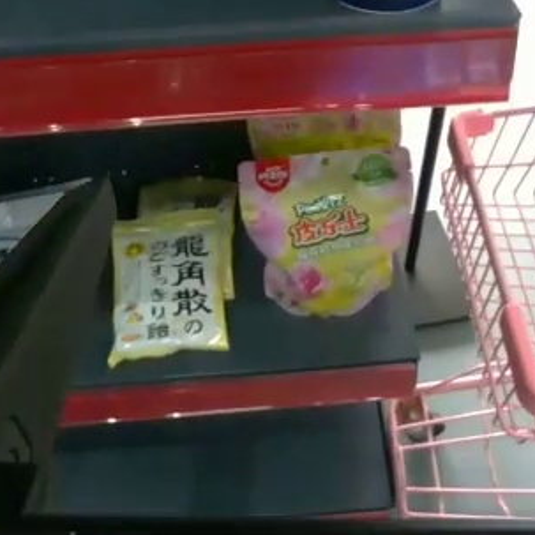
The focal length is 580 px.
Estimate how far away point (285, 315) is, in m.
0.689
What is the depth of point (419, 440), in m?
1.099
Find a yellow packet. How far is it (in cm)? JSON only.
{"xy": [168, 320], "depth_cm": 65.8}
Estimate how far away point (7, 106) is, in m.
0.303
